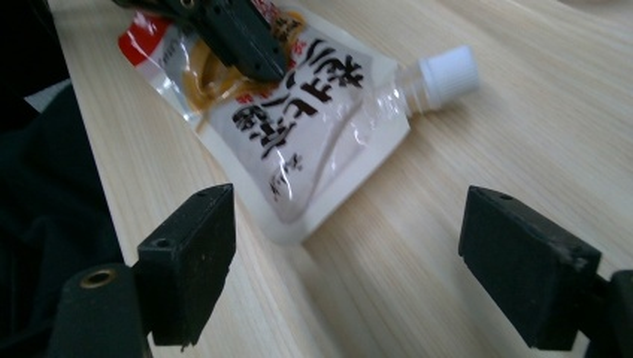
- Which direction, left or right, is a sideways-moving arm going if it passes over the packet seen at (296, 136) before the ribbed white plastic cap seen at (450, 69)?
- right
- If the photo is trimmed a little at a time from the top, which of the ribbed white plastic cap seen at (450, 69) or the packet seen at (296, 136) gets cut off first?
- the ribbed white plastic cap
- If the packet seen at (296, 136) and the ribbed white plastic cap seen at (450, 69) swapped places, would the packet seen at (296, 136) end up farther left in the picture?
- no
